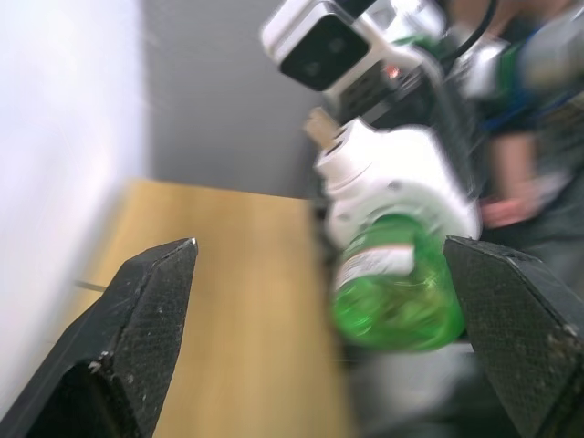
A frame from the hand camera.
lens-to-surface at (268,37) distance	18.0cm
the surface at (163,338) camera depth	7.5cm
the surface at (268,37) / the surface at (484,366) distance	16.8cm
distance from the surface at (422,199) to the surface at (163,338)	10.0cm
